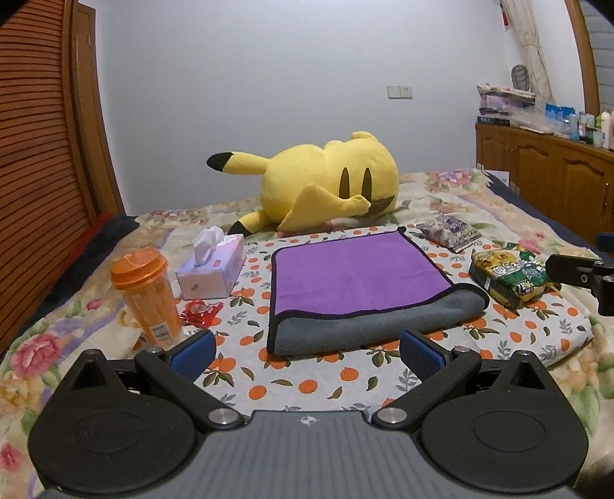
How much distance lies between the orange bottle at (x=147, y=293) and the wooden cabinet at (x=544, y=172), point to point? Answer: 177 cm
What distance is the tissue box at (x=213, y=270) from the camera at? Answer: 46 cm
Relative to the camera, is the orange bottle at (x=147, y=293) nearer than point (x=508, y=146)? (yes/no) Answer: yes
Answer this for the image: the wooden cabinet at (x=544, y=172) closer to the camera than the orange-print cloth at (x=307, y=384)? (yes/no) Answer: no
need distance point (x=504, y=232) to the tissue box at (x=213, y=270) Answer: 70 cm
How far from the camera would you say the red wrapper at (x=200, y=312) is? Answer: 43 cm
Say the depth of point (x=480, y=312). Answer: 36 cm
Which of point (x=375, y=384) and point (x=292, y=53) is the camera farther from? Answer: point (x=292, y=53)
